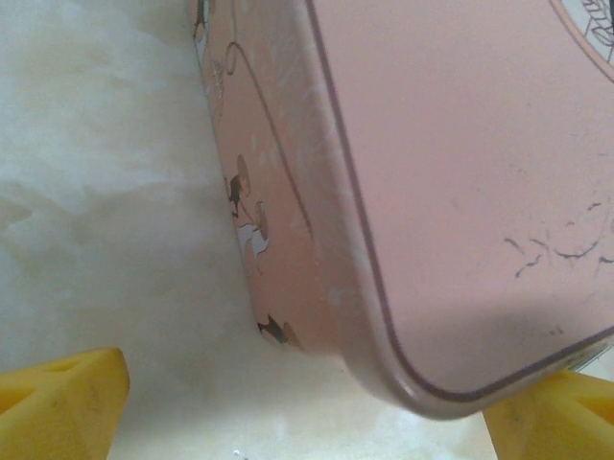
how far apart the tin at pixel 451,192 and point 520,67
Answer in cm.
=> ~3.7 centimetres
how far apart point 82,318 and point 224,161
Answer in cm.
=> ~6.8 centimetres
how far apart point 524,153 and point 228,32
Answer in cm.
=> ~7.8 centimetres
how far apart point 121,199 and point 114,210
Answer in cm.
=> ~0.4 centimetres
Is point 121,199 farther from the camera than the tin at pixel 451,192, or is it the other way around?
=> point 121,199
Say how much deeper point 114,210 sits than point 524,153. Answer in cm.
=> ~5.0 centimetres
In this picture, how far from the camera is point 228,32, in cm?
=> ~9.9 centimetres
